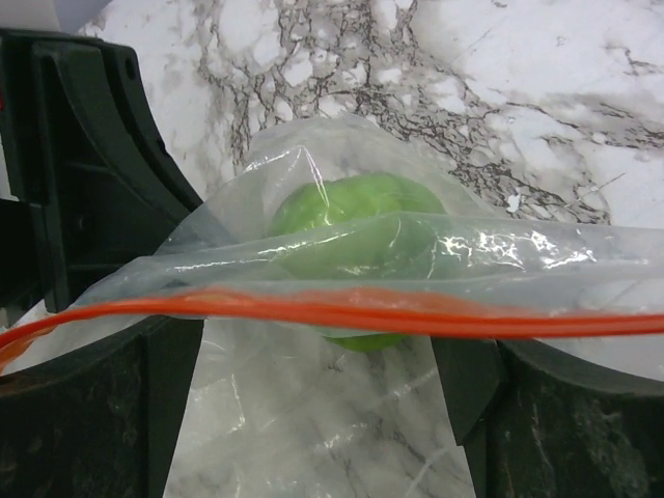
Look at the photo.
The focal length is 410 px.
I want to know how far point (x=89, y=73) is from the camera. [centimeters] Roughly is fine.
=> 13 centimeters
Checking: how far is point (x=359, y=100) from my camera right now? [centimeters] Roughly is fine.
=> 25 centimeters
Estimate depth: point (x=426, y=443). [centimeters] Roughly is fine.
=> 17 centimeters
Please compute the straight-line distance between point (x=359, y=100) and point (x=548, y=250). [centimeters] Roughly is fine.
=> 14 centimeters
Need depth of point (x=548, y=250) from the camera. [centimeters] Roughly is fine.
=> 17 centimeters
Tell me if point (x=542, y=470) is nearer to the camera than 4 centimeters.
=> no
